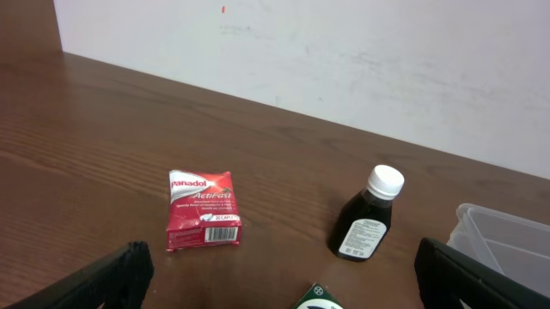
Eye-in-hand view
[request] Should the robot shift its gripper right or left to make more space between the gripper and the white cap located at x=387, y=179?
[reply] left
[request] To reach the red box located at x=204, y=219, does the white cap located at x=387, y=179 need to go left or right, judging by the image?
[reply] left
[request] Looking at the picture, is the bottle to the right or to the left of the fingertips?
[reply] right
